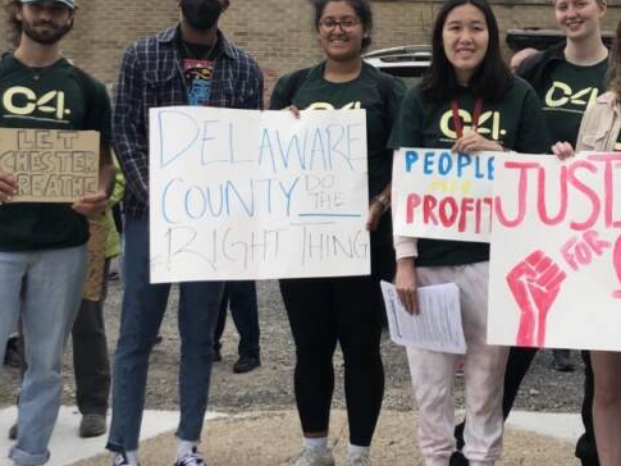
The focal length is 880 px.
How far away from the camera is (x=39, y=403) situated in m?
3.81

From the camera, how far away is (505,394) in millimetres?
3738

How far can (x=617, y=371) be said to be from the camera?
3.11m

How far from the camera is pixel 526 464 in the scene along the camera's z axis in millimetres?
4038

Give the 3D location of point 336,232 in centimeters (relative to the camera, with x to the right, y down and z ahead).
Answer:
(10, 0, 352)

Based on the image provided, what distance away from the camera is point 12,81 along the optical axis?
372 centimetres

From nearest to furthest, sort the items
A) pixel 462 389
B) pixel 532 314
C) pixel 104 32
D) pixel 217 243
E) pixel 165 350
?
pixel 532 314 < pixel 217 243 < pixel 462 389 < pixel 165 350 < pixel 104 32

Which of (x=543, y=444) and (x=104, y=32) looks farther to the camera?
(x=104, y=32)

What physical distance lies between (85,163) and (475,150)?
1.59 m

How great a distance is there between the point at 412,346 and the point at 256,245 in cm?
77

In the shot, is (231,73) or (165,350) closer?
(231,73)

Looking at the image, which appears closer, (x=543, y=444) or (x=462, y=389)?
(x=543, y=444)

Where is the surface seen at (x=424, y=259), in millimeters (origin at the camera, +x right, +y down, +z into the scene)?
(433, 100, 3349)

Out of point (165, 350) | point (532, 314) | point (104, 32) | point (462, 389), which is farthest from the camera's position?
point (104, 32)

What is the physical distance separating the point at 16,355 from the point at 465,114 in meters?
3.99

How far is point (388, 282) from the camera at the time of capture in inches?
137

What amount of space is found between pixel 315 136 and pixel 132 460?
1.52m

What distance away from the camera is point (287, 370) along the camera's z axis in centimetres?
597

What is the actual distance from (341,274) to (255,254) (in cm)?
39

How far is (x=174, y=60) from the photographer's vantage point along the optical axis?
3.75 meters

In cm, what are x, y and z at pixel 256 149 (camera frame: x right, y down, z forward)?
(-22, -35, 369)

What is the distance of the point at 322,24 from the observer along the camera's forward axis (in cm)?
352

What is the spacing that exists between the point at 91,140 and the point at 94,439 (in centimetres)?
173
